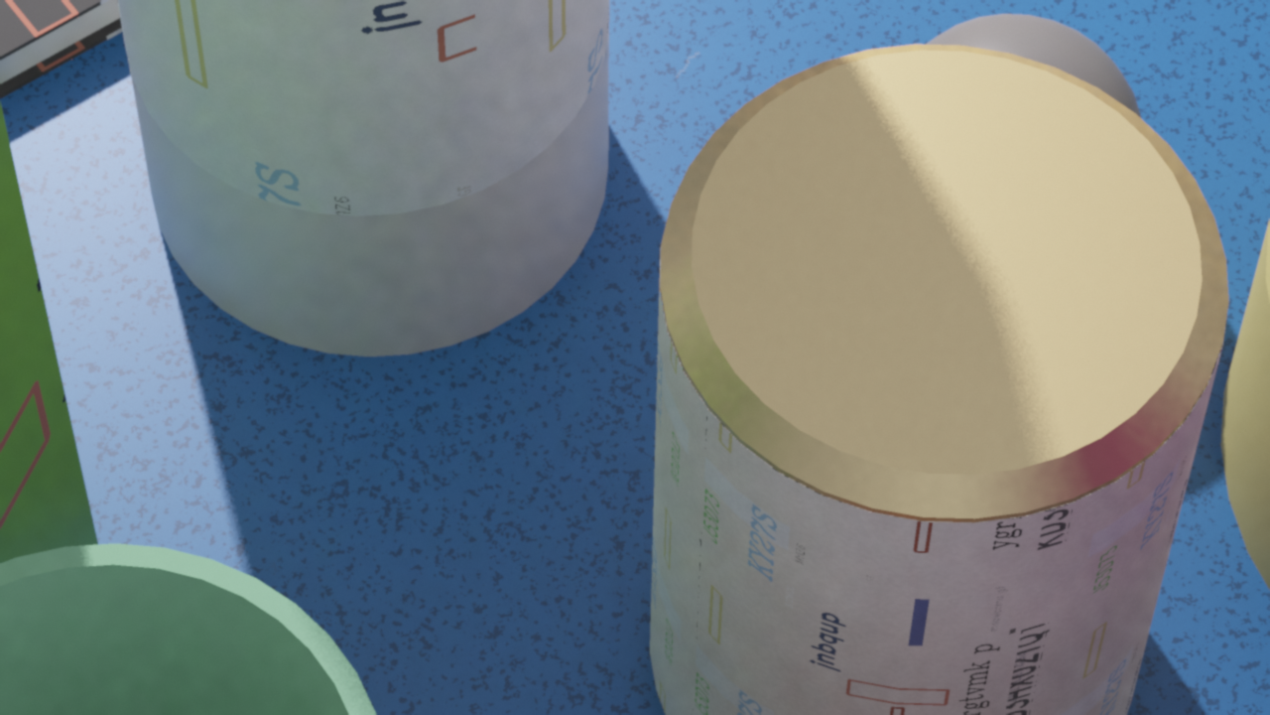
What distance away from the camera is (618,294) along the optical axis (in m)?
0.623

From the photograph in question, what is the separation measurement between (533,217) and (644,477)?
4.4cm

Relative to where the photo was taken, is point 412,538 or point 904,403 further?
point 412,538

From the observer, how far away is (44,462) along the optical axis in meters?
0.530

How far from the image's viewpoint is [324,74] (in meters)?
0.553

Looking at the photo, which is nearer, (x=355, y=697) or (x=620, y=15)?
(x=355, y=697)

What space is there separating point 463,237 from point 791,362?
0.119 m

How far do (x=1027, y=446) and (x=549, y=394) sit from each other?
5.79 inches

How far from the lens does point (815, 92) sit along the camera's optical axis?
1.671 feet

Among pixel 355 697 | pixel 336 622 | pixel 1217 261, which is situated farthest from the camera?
pixel 336 622

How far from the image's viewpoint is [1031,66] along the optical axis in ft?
1.680

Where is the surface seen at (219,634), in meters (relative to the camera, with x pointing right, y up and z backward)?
(-0.052, -0.035, -0.480)

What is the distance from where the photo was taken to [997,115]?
50.7 centimetres

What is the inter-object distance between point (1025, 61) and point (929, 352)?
0.050 m

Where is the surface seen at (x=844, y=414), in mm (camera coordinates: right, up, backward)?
(26, -7, -482)

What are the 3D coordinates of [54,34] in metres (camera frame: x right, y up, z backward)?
(-0.097, 0.054, -0.643)

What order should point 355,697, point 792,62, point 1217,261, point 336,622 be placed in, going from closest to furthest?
point 355,697
point 1217,261
point 336,622
point 792,62

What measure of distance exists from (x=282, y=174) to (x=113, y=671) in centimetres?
10.9

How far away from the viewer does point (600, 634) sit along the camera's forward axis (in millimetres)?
590

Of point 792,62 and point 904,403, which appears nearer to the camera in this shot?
point 904,403

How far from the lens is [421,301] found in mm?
605

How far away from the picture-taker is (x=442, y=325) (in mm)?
612

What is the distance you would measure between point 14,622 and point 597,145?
16.7 cm
